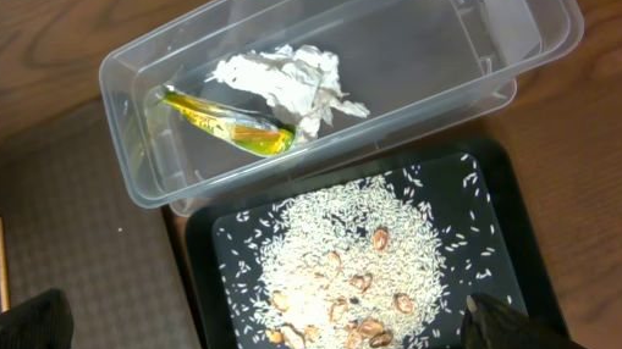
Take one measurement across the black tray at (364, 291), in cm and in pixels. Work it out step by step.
Real span: about 29.4 cm
Edges: (201, 335), (537, 245)
Span in pixels = sqrt((537 - 201)^2 + (335 - 245)^2) = 348 px
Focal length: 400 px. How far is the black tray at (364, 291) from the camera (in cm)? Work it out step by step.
Depth = focal length * real span / span in pixels = 400 * 29.4 / 348 = 33.8 cm
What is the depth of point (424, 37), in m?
0.352
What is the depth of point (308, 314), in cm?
35.8
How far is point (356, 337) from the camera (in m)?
0.346
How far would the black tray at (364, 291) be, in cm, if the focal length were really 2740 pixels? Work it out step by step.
Depth = focal length * real span / span in pixels = 2740 * 29.4 / 348 = 231.5 cm
